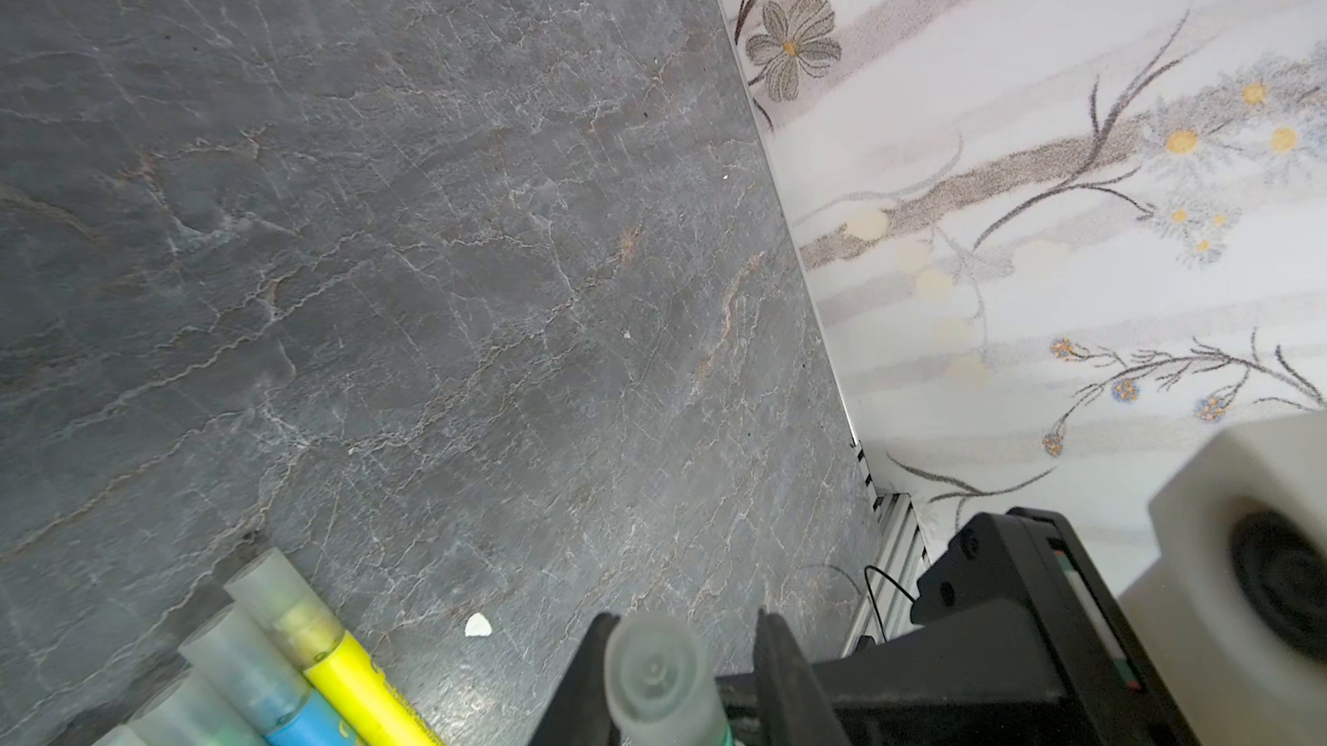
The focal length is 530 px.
the translucent pen cap at pixel (271, 590) length: 4 cm
depth reading for the translucent pen cap at pixel (271, 590): 16 cm
the frosted cap at pixel (192, 727) depth value: 15 cm
